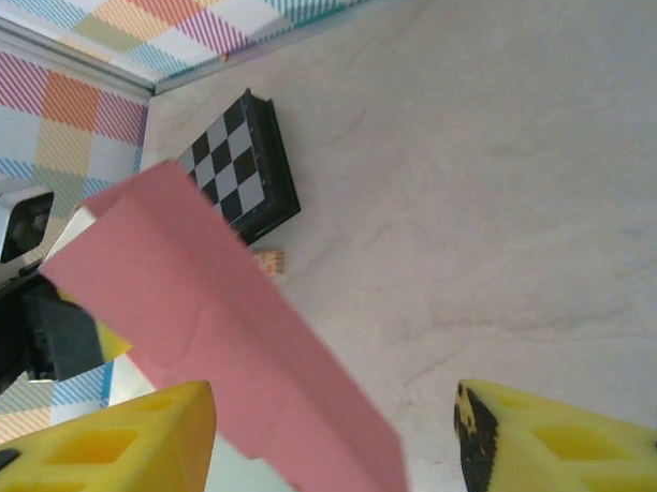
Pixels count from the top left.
Operator: Find the distance between the point at [361, 176] and the point at [43, 425]. Report lengths in centimetres.
Robot: 75.6 centimeters
Operator: At what distance from the camera does the point at [407, 170] appear? Report lengths in centimetres.
Robot: 43.3 centimeters
Operator: For my depth test, please say which of the point at [542, 203] and the point at [196, 160] is the farther object.
Robot: The point at [196, 160]
Operator: quick q: the point at [608, 437] under 10 centimeters from the cam? Answer yes or no.
Robot: Yes
Operator: 27 centimeters: is the point at [361, 176] farther than that from the camera? Answer yes or no.
Robot: Yes
Operator: Distance of the point at [392, 234] from the lens? Report lengths in centimetres.
Robot: 43.6 centimeters
Operator: What distance is the point at [43, 425] from the camera at? Report lengths in centimetres.
Robot: 76.9 centimeters
